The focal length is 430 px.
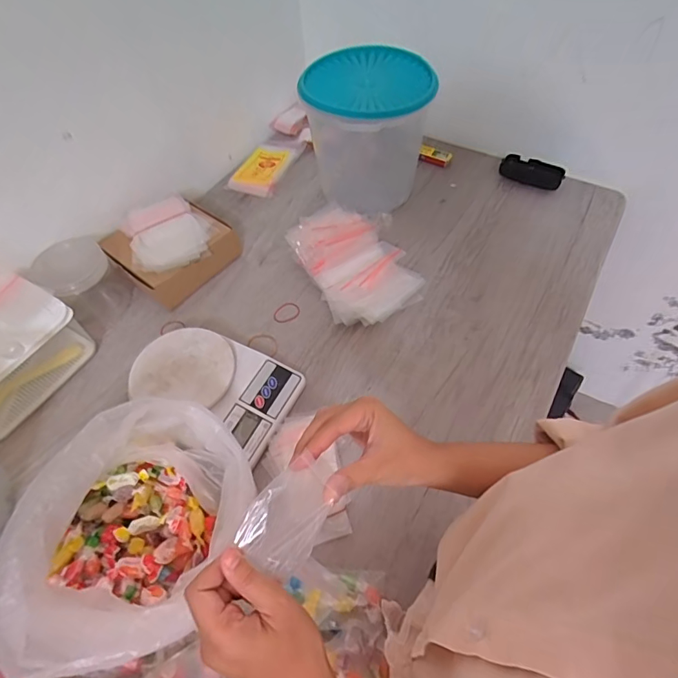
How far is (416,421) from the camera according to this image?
0.546 meters

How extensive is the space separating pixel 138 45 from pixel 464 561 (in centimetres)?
101.3

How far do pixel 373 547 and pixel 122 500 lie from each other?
0.281 m

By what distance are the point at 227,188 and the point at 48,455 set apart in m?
0.540

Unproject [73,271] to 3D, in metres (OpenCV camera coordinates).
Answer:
(-0.399, -0.102, 0.648)

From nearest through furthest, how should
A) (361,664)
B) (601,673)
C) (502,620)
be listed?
(601,673), (502,620), (361,664)

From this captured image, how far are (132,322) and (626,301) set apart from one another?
3.333 ft

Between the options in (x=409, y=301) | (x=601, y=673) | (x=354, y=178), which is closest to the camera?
(x=601, y=673)

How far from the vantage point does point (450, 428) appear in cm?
54.0

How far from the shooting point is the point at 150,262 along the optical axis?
0.638 metres

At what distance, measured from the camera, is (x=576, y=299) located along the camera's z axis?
0.642 metres

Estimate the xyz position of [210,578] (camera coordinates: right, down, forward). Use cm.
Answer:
(-8.4, 15.6, 28.0)

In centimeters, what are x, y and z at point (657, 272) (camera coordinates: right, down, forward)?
(65.4, -13.6, 88.4)

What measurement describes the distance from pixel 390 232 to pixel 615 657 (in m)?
0.635

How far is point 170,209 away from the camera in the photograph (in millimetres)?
696

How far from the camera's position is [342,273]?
2.160 feet

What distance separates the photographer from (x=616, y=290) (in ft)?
3.154

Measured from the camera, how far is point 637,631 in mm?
175

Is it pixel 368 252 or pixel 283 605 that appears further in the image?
pixel 368 252

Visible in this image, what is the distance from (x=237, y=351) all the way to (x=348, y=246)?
227 millimetres

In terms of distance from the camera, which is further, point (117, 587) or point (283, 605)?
point (117, 587)

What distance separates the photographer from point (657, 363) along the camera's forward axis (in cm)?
106.2

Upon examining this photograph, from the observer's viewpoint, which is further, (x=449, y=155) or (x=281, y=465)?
(x=449, y=155)
